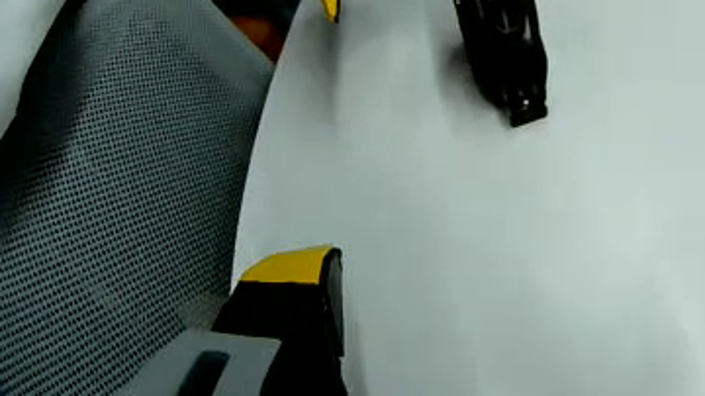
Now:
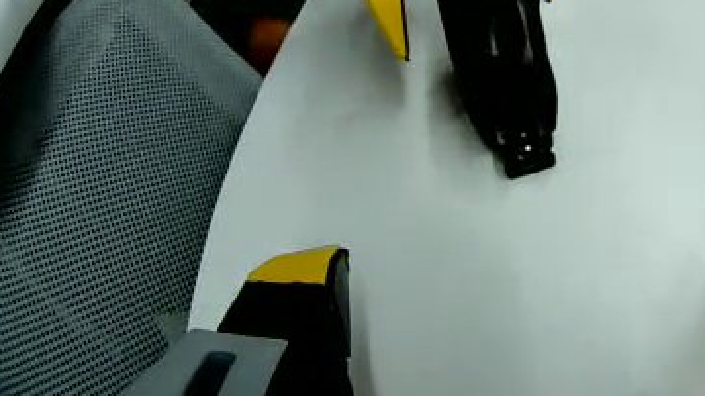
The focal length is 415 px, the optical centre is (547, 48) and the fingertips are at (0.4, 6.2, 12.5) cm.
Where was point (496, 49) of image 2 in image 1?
[507, 28]
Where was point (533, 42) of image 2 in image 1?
[531, 25]
